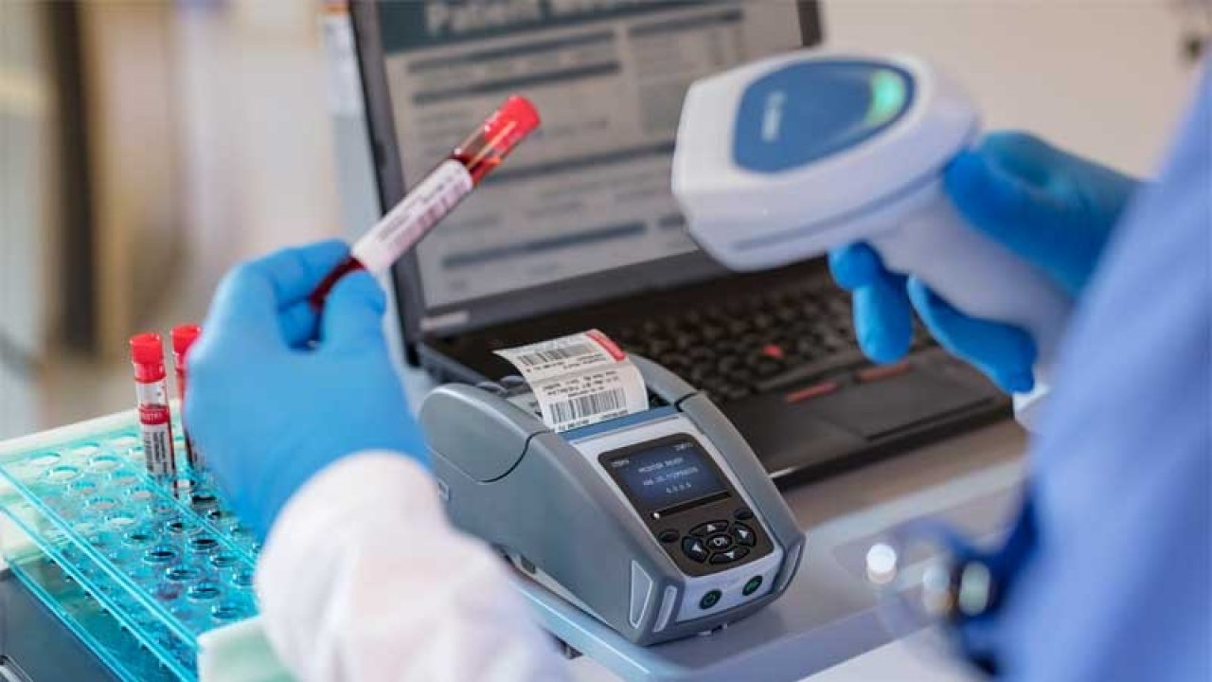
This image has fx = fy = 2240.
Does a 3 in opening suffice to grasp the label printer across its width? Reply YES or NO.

NO

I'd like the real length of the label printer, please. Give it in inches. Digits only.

6.0

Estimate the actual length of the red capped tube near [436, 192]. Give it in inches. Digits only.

4.3

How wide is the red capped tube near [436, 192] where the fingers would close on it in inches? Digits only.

0.6

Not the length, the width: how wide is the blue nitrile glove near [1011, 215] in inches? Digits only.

4.3

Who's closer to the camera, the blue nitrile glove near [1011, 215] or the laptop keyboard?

blue nitrile glove

